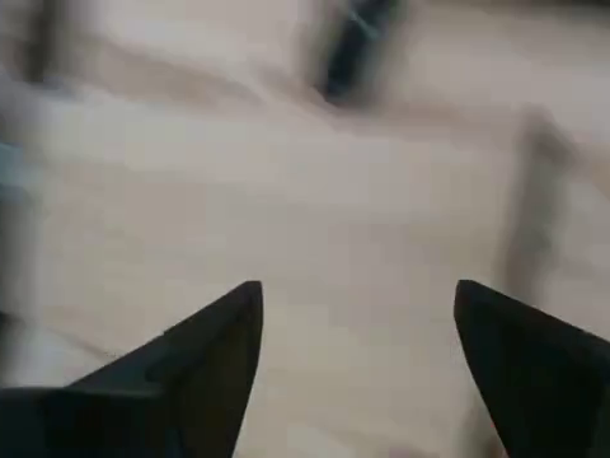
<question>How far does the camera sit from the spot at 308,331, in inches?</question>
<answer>16.7 in, roughly.</answer>
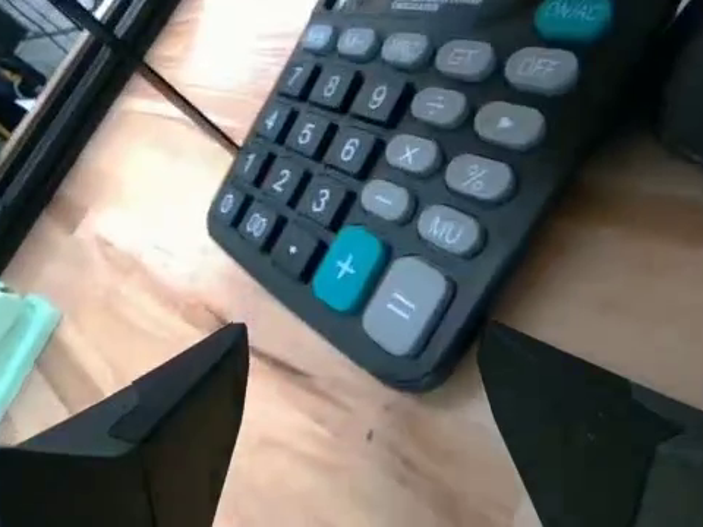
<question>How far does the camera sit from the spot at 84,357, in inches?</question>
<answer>8.7 in, roughly.</answer>
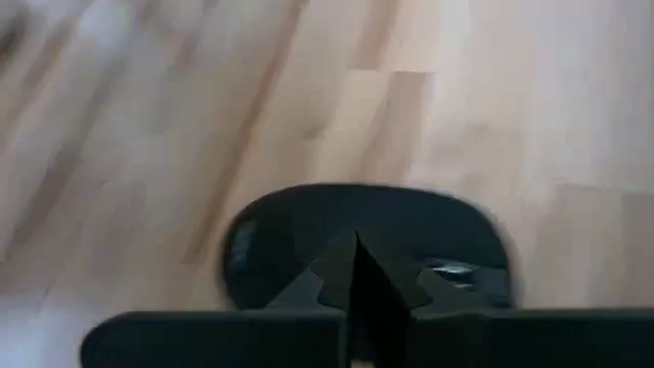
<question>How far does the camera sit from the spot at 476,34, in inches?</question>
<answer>7.2 in, roughly.</answer>
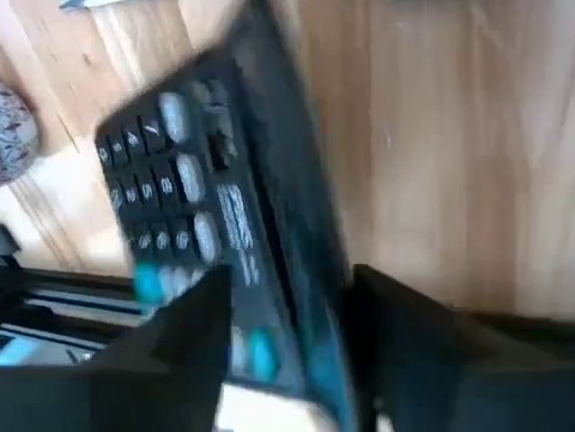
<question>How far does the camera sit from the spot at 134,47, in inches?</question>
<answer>5.6 in, roughly.</answer>
